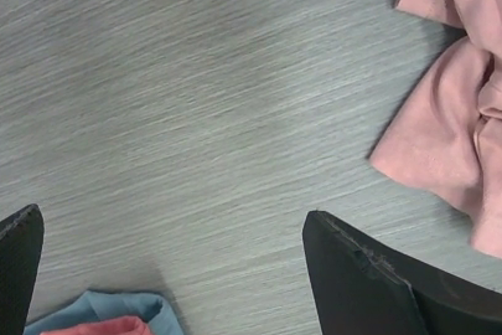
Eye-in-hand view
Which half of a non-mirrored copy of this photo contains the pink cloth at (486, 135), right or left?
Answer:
right
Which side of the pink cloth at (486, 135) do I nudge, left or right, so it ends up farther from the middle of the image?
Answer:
left
